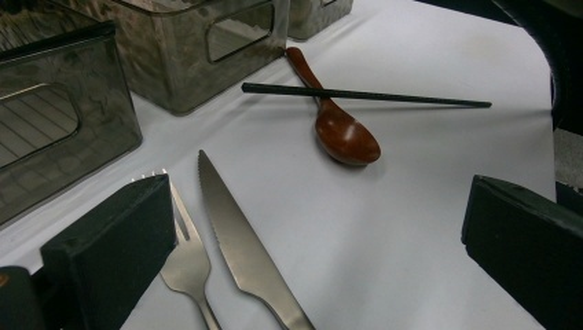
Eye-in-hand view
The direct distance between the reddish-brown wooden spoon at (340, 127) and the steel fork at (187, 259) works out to 0.13 m.
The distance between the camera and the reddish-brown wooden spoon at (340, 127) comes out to 0.22 m.
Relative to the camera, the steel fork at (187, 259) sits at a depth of 0.15 m.
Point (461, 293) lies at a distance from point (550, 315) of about 0.11 m.
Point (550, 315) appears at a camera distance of 0.06 m.
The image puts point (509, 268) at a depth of 0.07 m.
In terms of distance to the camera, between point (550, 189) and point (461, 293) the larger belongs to point (550, 189).
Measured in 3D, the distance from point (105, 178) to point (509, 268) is 0.20 m.
